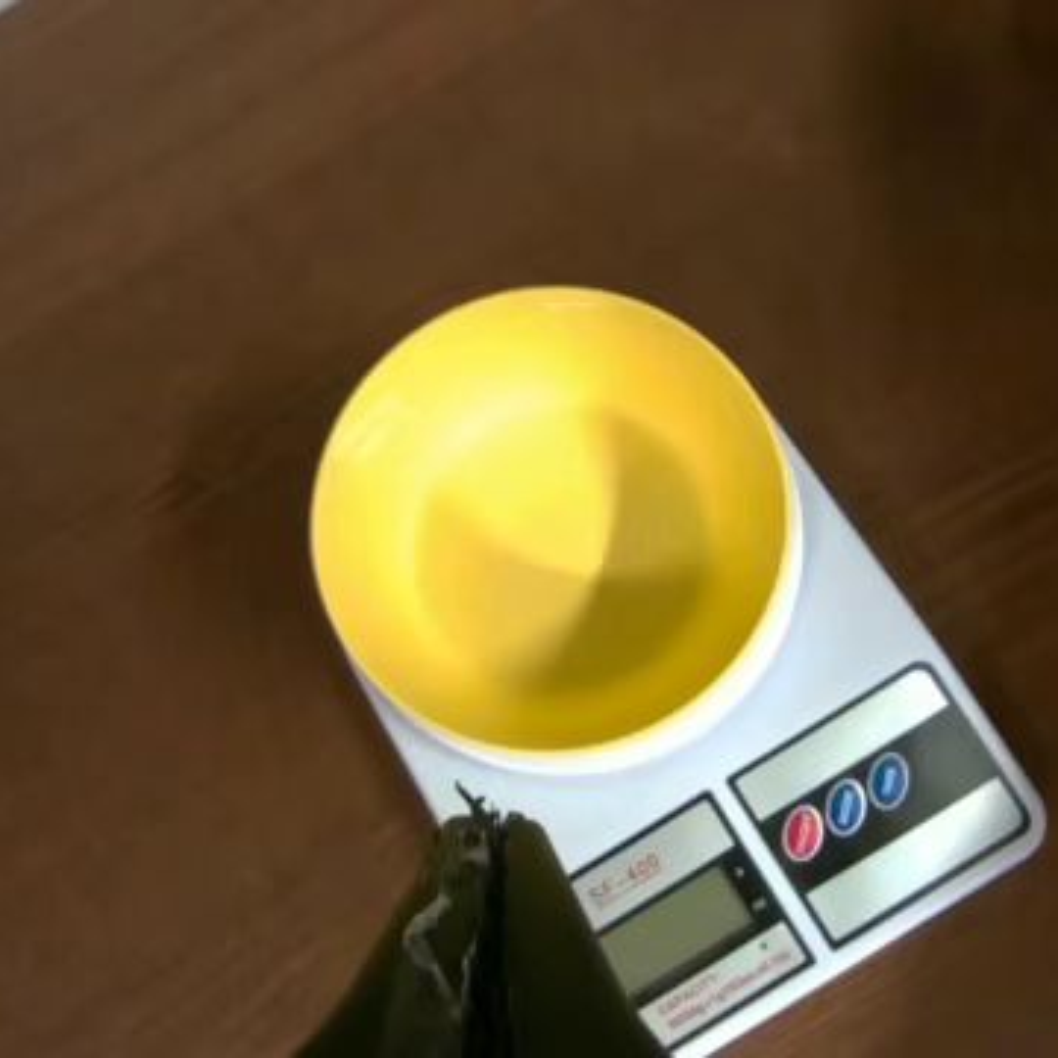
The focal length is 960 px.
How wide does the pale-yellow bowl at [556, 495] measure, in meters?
Somewhere near 0.120 m.
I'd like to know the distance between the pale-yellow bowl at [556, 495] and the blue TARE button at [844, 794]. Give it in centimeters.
About 12.0 cm.
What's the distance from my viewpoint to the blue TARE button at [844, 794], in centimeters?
27.4 cm.
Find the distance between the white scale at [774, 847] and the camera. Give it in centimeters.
I'd say 27.4 cm.
